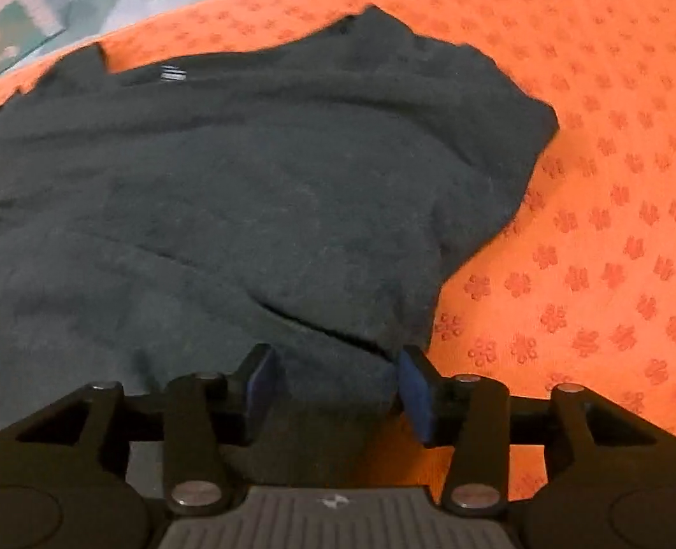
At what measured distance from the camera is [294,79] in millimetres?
253

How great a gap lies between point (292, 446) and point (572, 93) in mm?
229

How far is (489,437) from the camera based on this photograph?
0.240ft

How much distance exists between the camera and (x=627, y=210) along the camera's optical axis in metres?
0.20

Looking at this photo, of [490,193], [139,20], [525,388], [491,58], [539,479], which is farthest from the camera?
[139,20]

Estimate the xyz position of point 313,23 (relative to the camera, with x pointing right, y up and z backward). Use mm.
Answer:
(-17, 173, -295)

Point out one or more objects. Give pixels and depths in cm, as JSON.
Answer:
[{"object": "dark grey T-shirt", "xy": [222, 206], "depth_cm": 23.0}, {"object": "orange patterned cloth", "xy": [636, 225], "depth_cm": 19.4}]

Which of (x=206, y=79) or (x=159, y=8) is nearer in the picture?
(x=206, y=79)

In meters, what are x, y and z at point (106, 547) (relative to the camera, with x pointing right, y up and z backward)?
(-0.027, -0.032, -0.044)

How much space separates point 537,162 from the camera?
21.8cm

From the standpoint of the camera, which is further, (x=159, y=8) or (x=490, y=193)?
(x=159, y=8)

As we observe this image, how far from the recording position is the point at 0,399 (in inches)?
7.59

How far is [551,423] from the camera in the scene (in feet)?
0.28

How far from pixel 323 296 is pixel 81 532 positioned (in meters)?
0.13

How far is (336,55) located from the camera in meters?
0.26

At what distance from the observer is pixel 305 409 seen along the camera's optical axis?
155 mm

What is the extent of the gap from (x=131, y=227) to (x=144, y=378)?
9.4cm

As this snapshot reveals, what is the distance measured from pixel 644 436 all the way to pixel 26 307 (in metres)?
0.28
